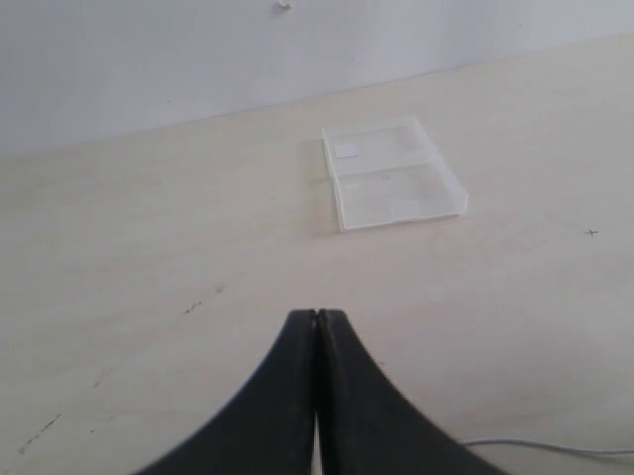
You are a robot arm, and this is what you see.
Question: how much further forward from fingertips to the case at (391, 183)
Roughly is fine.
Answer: Around 14 in.

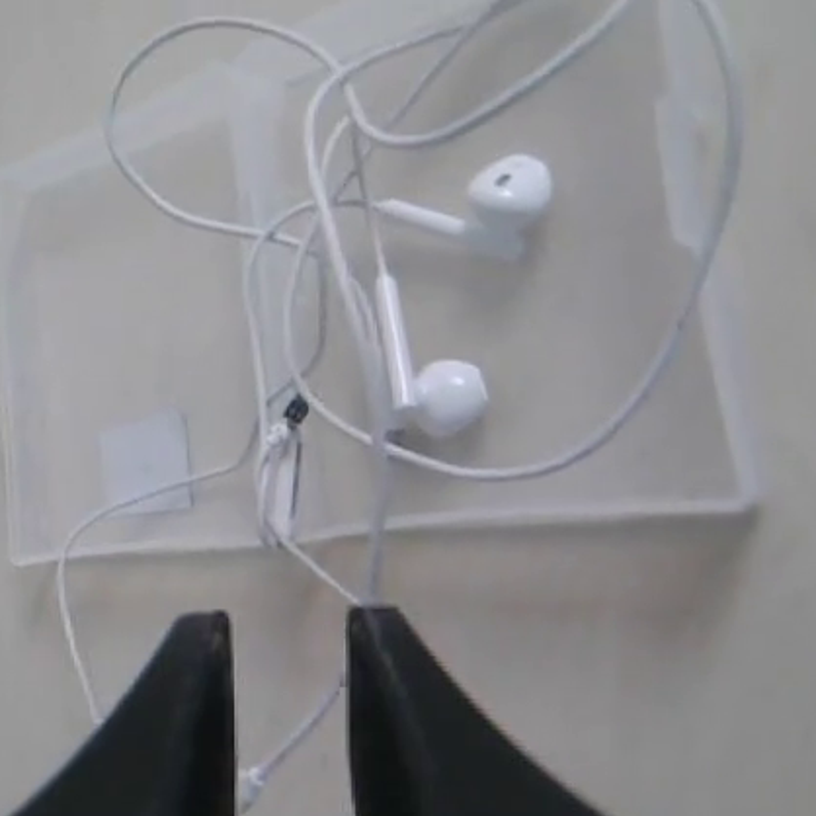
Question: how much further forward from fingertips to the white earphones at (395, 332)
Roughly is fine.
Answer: Around 4 in.

